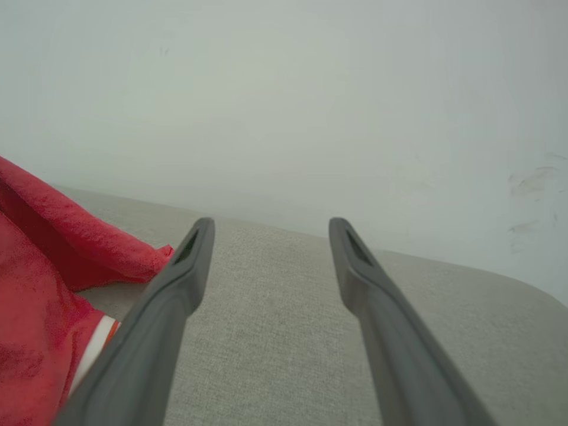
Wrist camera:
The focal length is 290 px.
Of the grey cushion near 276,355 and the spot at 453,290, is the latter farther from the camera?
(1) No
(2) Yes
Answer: (2) Yes
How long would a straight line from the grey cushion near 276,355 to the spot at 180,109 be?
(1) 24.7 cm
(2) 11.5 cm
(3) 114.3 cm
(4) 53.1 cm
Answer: (4) 53.1 cm
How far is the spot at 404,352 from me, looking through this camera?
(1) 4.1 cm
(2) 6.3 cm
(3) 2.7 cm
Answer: (2) 6.3 cm
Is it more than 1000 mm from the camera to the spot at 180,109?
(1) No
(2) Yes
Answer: (1) No
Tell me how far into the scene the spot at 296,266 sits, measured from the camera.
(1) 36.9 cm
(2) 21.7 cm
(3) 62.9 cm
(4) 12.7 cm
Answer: (1) 36.9 cm
